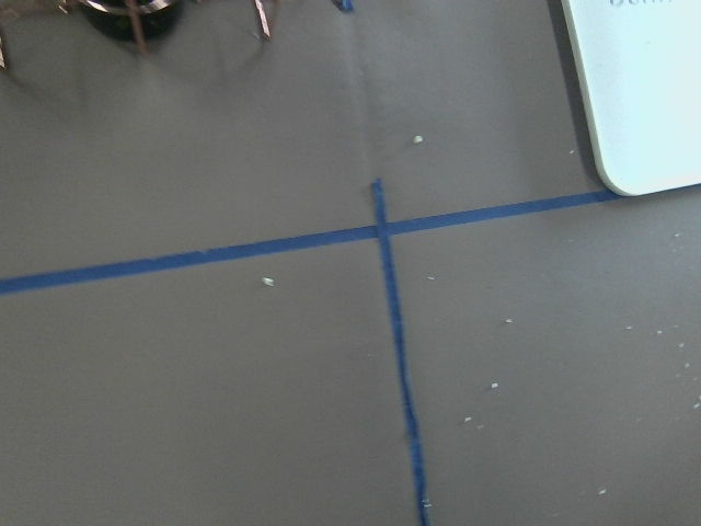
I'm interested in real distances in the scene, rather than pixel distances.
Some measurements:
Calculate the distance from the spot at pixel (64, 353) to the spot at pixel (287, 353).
Around 0.135 metres.
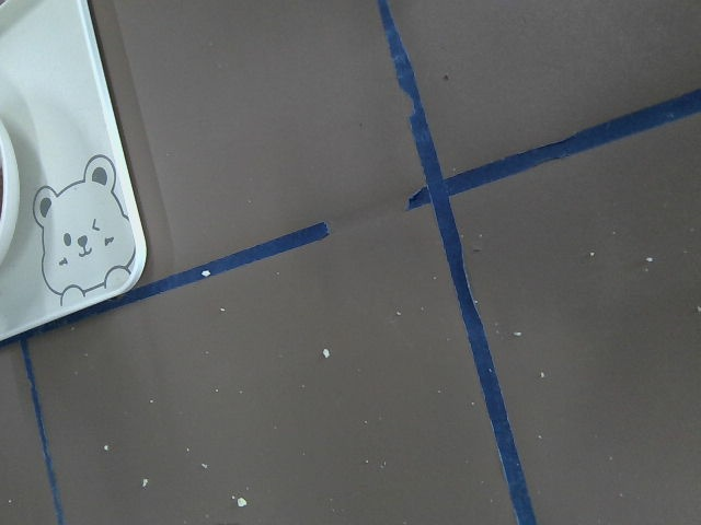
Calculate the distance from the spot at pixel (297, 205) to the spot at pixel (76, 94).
Around 0.226 metres.
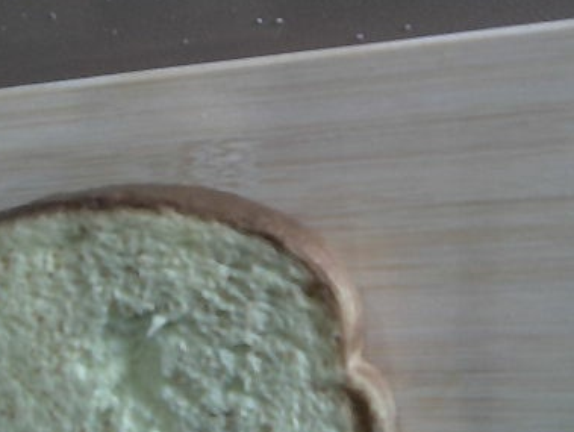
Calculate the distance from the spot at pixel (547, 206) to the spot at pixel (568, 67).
Around 0.030 metres.
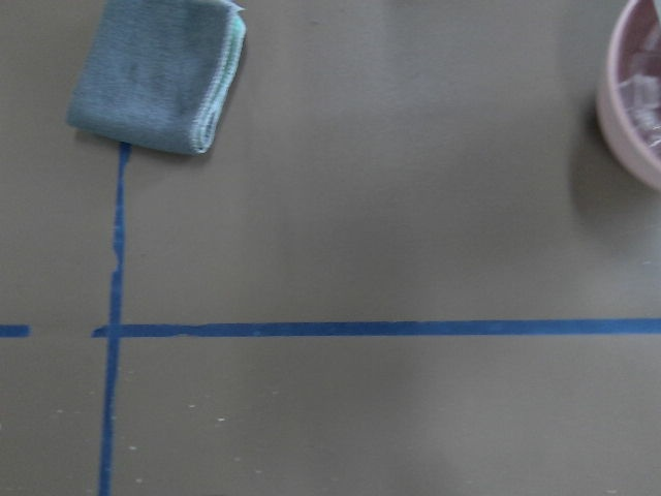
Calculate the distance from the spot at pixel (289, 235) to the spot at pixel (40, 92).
Around 0.250 metres.
